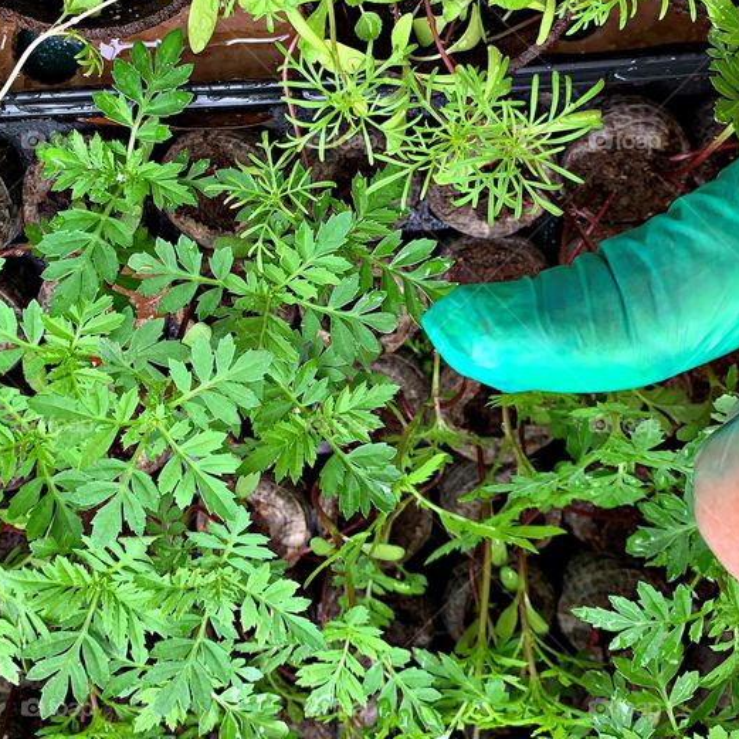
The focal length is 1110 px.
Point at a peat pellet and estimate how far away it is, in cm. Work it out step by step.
Location: (624, 163)
Opposite edges: (593, 216), (658, 107)
Size in the image = √((658 − 593)² + (216 − 107)²) = 127 px
Actual size ≈ 3.3 cm
Depth = focal length × actual size ÷ size in the image = 1110 × 3.3 ÷ 127 = 28.8 cm
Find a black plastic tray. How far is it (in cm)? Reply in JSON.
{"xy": [616, 74], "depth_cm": 27.9}
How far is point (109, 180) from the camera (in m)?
0.231
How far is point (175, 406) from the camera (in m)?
0.215
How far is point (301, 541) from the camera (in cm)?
29.2
